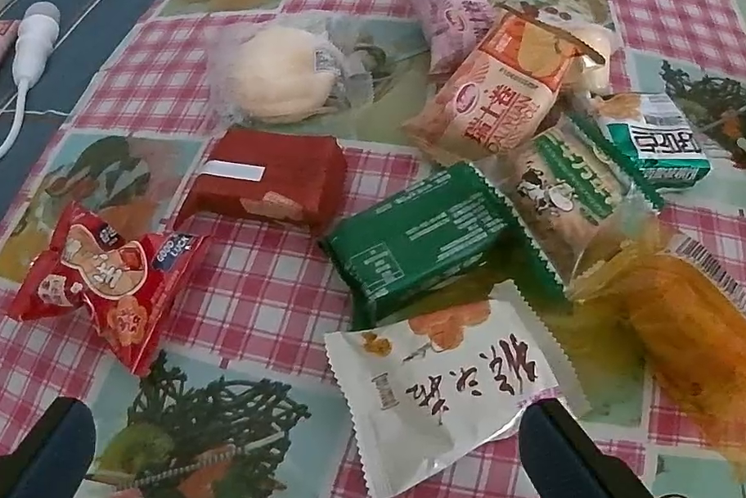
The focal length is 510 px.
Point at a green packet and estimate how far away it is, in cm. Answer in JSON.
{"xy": [421, 233], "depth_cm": 19.6}
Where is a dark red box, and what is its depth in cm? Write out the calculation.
Location: (274, 179)
Edge pixels: (193, 178), (347, 186)
Size in the image = √((347 - 193)² + (186 - 178)²) = 154 px
Physical size ≈ 7.3 cm
Depth = focal length · physical size / size in the image = 510 · 7.3 / 154 = 24.2 cm
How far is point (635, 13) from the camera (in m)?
0.270
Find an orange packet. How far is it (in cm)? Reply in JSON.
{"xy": [707, 335], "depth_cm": 13.7}
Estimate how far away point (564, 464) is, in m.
0.081
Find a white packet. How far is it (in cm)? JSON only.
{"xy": [438, 392], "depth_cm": 16.5}
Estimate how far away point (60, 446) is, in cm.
8.2
